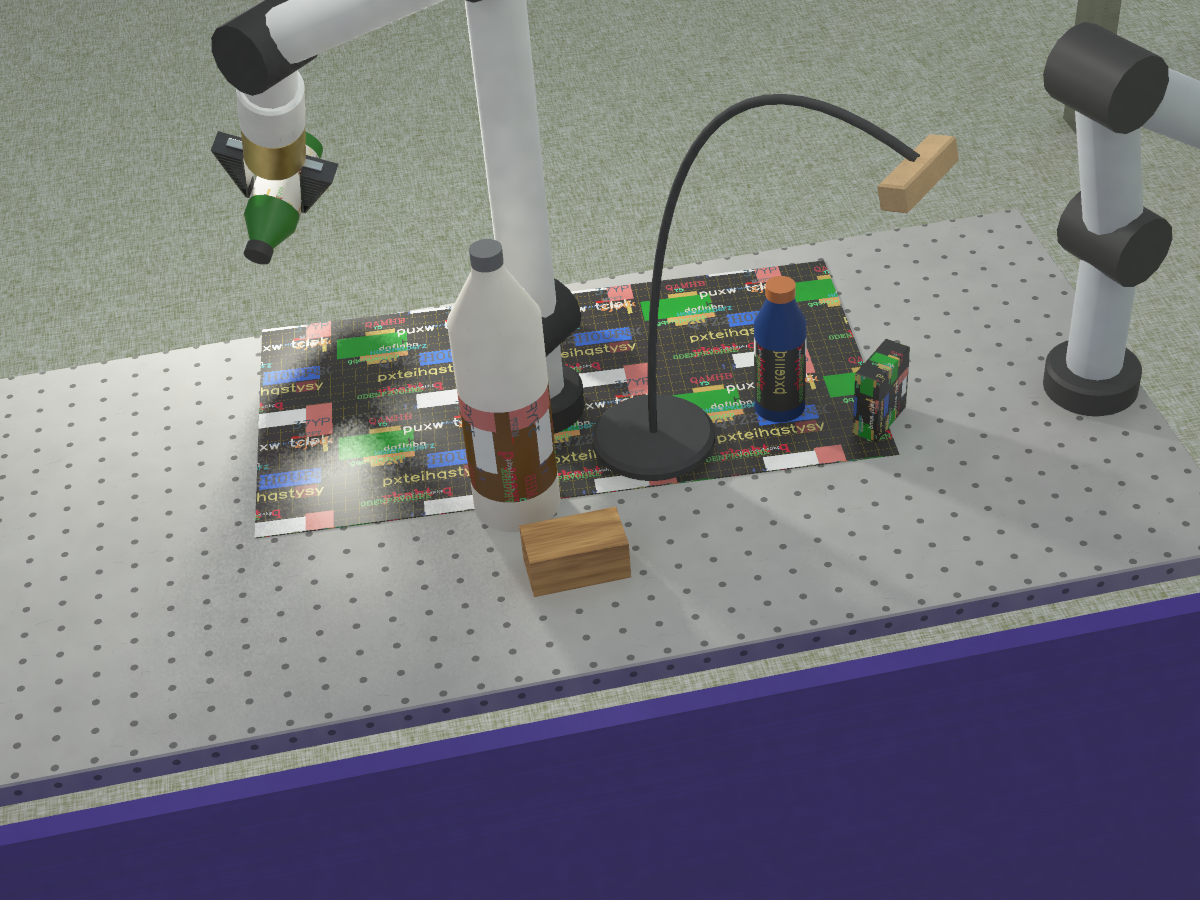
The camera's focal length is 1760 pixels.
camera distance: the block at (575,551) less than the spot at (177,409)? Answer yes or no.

yes

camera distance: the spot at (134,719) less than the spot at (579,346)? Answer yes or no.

yes

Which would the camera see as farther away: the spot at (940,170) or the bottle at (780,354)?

bottle at (780,354)

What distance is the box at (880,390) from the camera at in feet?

5.8

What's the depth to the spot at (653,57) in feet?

12.4

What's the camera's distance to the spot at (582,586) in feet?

5.5

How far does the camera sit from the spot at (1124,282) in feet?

5.6

